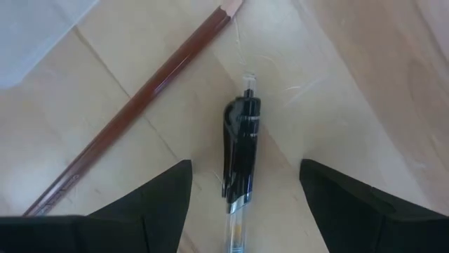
Prompt: The gripper needs to line up with the reddish pencil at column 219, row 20; what side-to-side move does that take? Report lengths in cm.
Response: Left by 1.3 centimeters.

